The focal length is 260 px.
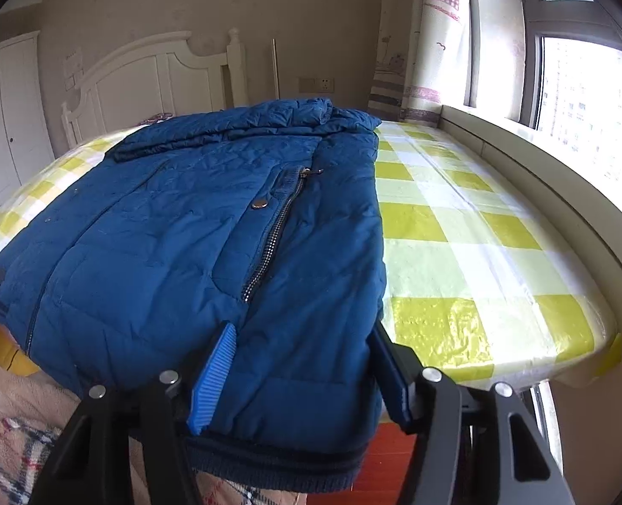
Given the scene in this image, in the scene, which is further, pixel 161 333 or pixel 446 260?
pixel 446 260

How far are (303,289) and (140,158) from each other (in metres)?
0.41

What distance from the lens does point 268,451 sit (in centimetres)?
7.7

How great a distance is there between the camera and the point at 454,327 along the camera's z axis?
121 mm

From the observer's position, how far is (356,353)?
3.91 inches

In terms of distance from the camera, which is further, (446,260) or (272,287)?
(446,260)

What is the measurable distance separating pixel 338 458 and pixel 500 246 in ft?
0.64

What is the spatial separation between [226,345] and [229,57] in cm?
136.2

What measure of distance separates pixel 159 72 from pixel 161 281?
5.002 ft

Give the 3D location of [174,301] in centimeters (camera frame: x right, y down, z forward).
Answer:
(-7.1, 2.5, 12.2)

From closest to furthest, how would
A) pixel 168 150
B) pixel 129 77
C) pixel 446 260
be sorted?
1. pixel 446 260
2. pixel 168 150
3. pixel 129 77

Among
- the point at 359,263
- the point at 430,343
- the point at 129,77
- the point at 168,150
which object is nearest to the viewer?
the point at 430,343

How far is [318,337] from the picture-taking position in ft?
0.35

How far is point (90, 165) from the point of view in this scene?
43.6 centimetres

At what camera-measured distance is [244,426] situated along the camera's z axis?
0.08 m

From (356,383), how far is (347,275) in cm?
5.6

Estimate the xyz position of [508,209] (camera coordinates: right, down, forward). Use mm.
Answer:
(217, -48, 224)

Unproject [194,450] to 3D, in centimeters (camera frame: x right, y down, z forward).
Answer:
(-4.7, 8.1, 7.6)

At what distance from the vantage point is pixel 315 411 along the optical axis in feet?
0.28

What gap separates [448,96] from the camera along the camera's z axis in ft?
1.68

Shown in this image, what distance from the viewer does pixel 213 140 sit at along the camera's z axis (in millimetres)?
363

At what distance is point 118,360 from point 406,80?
2.329ft

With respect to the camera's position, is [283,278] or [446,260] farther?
[446,260]
